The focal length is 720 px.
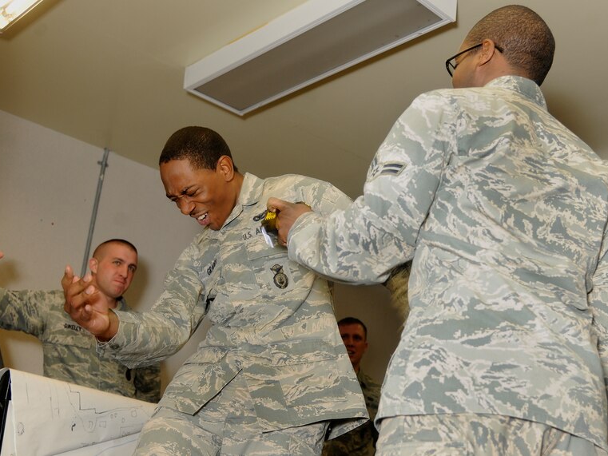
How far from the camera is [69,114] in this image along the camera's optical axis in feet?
14.7

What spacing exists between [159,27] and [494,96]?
8.02 ft

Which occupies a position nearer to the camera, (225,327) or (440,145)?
(440,145)

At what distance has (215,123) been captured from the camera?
442 centimetres

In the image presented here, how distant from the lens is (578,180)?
144 cm

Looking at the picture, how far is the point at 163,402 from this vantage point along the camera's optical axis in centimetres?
205

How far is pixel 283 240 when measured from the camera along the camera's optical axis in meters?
1.61

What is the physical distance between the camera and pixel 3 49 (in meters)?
3.79

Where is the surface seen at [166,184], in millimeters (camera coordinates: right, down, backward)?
(-455, -143, -2371)

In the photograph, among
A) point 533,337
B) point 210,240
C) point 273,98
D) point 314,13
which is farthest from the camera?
point 273,98

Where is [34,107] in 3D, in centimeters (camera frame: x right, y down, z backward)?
(-167, -75, -442)

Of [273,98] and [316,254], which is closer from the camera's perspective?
[316,254]

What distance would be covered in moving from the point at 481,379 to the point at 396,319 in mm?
6199

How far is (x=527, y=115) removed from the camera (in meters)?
1.46

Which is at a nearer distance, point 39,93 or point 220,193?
point 220,193

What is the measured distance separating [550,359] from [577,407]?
0.09 metres

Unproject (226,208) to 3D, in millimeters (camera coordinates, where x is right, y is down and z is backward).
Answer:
(-256, -63, -2369)

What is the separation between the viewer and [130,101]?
168 inches

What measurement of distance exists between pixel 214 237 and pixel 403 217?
109 centimetres

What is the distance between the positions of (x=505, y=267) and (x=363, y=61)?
8.20ft

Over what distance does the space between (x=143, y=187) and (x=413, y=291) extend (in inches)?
158

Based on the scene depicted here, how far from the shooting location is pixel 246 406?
203 centimetres

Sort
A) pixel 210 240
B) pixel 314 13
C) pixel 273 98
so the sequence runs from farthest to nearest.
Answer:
pixel 273 98 → pixel 314 13 → pixel 210 240
